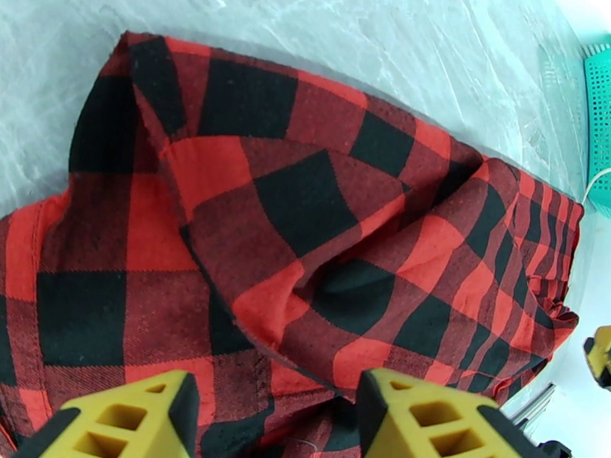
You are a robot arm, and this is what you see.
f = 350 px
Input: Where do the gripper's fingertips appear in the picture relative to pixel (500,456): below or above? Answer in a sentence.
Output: In the picture, the gripper's fingertips are above pixel (500,456).
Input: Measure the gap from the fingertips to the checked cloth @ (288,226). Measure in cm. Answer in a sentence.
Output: It's 6.8 cm.
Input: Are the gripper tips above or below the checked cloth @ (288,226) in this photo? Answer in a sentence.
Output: In the photo, the gripper tips are below the checked cloth @ (288,226).
